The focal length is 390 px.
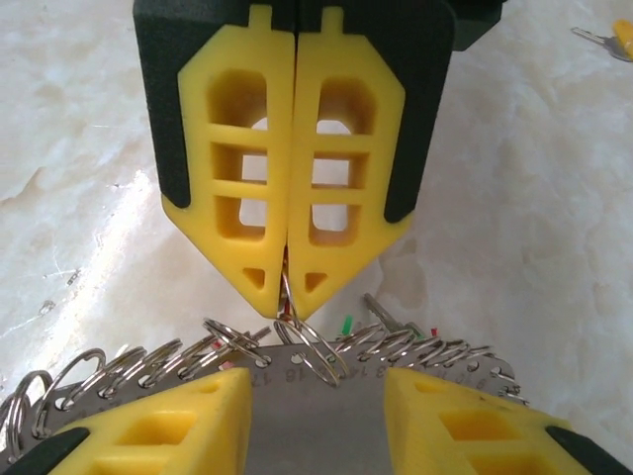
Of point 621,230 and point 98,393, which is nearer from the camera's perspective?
point 98,393

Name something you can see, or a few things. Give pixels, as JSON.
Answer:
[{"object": "small ring", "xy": [288, 326]}, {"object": "plate", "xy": [316, 417]}]

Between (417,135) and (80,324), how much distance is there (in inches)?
6.60

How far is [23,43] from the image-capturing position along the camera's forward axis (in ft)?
0.729

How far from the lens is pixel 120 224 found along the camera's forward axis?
0.625 feet

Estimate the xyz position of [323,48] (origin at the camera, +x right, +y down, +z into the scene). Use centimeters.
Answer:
(0.1, -3.2, 6.4)

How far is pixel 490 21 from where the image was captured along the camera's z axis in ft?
0.327

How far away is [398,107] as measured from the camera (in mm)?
69

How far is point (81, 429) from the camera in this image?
64 millimetres

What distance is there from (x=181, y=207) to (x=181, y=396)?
0.037 metres

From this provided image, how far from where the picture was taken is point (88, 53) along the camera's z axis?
0.227 metres

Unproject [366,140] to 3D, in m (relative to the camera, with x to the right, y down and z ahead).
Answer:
(0.009, -0.019, 0.072)

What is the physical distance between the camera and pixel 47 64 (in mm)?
219

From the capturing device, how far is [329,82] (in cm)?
6.8

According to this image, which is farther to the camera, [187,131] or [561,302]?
[561,302]

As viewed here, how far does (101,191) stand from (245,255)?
14.8 cm

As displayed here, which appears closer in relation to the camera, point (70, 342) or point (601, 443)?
point (70, 342)

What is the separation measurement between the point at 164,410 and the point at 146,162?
0.543 ft
